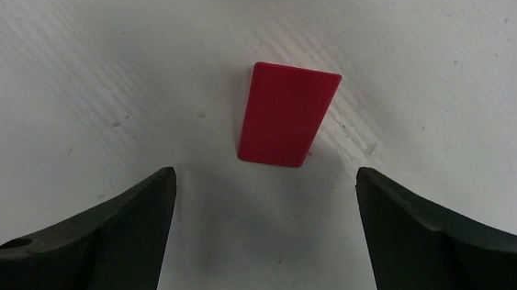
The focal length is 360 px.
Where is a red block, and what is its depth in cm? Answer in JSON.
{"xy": [289, 98], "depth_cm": 13.5}
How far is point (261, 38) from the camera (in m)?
0.151
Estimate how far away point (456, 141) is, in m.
0.164
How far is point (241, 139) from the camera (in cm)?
14.8
